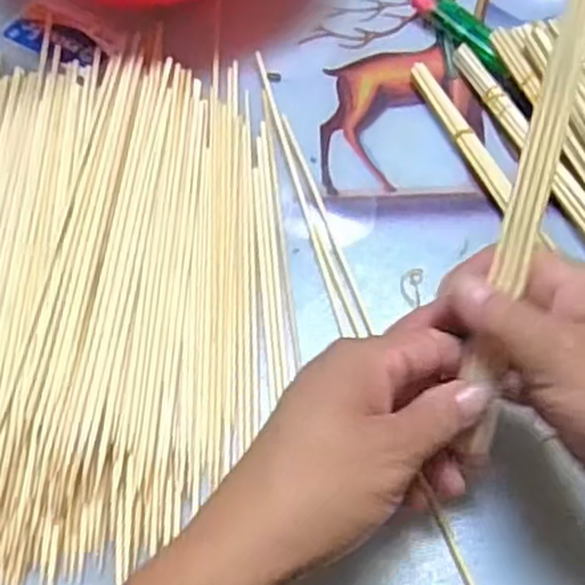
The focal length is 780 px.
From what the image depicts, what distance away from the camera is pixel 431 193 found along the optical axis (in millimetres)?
481

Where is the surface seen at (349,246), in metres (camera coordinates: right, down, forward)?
(0.034, -0.027, 0.461)

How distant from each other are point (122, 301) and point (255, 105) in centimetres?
16.3

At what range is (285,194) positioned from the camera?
480 millimetres

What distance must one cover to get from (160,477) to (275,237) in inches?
6.01

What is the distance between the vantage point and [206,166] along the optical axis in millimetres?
484

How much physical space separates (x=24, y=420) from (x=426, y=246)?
0.782 ft

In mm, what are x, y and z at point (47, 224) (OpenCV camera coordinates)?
(-137, -39, 450)

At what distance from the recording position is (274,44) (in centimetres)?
53.8

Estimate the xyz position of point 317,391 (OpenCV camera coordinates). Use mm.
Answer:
(10, 38, 304)

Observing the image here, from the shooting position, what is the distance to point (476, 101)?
509 millimetres

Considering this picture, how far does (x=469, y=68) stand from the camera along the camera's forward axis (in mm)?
509

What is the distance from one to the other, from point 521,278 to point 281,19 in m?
0.30

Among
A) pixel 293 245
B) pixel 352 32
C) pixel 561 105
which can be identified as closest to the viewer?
pixel 561 105

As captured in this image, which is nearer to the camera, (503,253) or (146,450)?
(503,253)

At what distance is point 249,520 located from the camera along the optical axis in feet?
0.91

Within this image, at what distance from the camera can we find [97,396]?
0.41 meters

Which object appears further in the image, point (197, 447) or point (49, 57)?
point (49, 57)

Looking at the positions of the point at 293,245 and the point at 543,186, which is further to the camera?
the point at 293,245

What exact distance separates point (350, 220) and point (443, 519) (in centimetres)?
18.2

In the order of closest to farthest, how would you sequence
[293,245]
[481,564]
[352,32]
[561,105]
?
[561,105]
[481,564]
[293,245]
[352,32]

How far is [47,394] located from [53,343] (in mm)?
27

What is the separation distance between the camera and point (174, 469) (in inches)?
15.75
